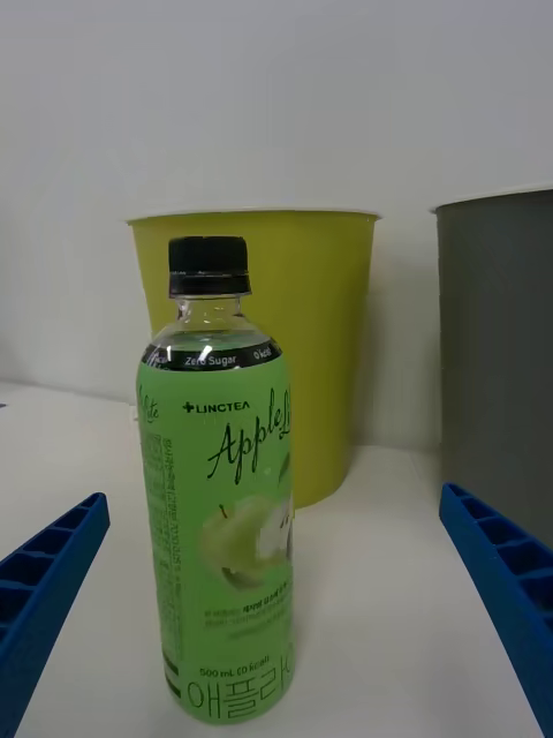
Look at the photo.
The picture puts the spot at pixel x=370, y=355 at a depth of 18.4 inches.
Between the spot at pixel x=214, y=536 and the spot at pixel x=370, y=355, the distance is 13.0 inches.
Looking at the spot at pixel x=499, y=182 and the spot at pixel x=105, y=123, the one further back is the spot at pixel x=105, y=123.
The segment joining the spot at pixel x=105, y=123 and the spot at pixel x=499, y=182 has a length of 17.0 inches.
